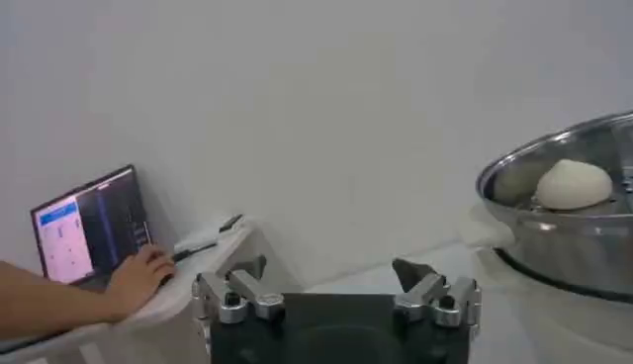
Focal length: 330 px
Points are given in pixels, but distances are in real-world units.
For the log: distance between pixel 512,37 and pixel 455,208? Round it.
35 centimeters
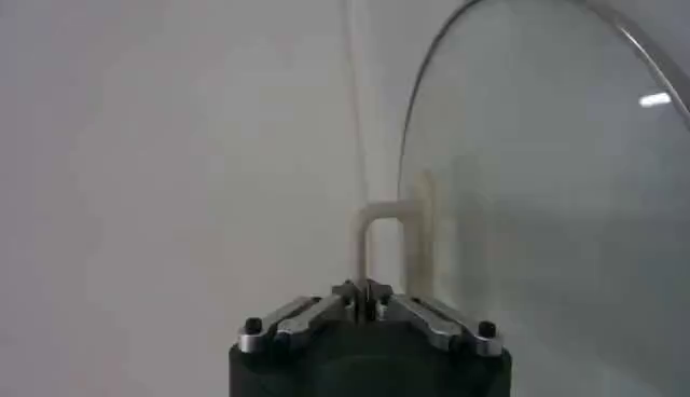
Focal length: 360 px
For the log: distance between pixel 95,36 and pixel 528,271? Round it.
62 centimeters
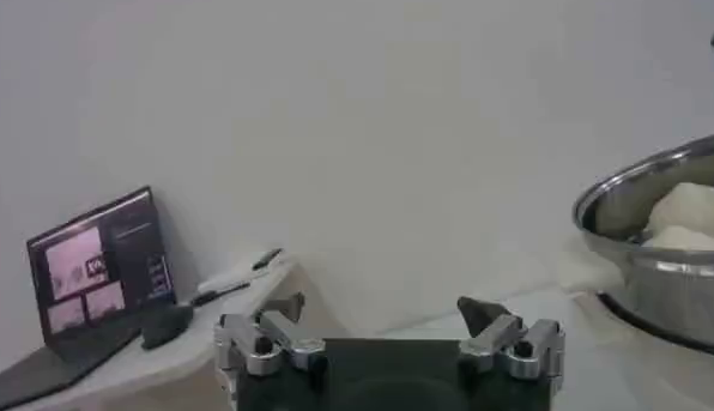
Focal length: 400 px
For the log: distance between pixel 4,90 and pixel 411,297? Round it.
96 centimeters
